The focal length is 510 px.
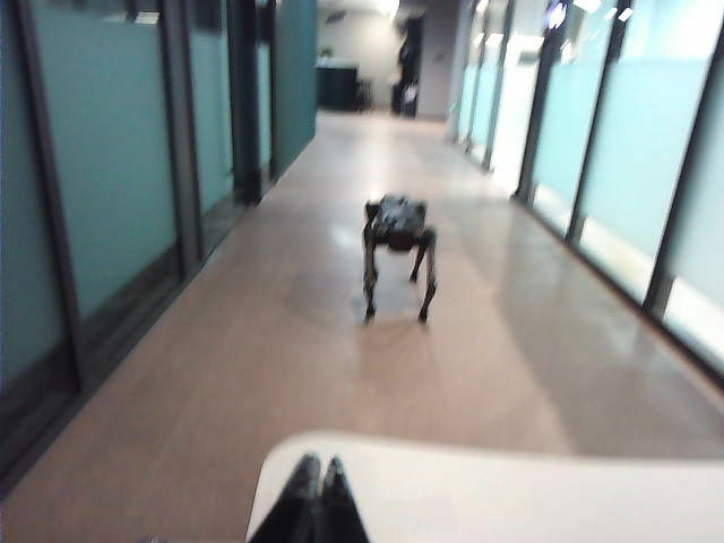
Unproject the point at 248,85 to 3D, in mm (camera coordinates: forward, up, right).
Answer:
(3622, 1319, -866)

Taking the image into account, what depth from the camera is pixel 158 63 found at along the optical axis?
2078 millimetres

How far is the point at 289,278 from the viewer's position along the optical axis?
9.028 ft

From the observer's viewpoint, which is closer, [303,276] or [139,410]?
[139,410]

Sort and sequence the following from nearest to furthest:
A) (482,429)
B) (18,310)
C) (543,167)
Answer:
(18,310)
(482,429)
(543,167)

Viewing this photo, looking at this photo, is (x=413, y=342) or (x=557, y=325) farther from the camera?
(x=557, y=325)

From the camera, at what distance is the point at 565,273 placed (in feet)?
9.930

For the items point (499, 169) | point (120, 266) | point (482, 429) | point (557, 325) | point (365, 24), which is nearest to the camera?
point (482, 429)

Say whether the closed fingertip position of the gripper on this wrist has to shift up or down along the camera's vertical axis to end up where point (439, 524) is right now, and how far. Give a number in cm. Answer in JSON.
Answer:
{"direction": "down", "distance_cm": 14.7}

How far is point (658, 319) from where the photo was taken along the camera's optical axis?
2406 mm

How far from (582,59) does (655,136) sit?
1.130m

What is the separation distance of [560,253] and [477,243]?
20.84 inches

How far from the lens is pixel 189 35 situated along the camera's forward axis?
2338 mm

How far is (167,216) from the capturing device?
230.1cm

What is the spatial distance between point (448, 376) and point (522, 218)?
244.4 cm

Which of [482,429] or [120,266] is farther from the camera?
[120,266]

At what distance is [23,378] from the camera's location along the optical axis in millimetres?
1392

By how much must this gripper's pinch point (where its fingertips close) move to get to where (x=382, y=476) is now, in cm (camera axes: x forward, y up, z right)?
(32.5, -12.8, 1.8)

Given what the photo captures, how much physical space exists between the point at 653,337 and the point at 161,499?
2.096 meters

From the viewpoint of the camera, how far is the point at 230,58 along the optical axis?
3151 millimetres

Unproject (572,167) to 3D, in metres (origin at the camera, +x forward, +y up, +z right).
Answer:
(3.468, 0.707, 1.354)

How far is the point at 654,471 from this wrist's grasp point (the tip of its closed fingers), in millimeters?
447

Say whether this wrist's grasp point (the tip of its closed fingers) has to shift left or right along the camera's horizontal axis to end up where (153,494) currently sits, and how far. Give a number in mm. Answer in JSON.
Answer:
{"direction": "left", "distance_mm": 566}

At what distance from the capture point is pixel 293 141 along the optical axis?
17.373 ft

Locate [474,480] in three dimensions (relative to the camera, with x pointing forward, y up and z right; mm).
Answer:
(421, -169, 84)

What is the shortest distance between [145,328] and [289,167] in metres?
3.536

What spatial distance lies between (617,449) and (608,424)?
0.398ft
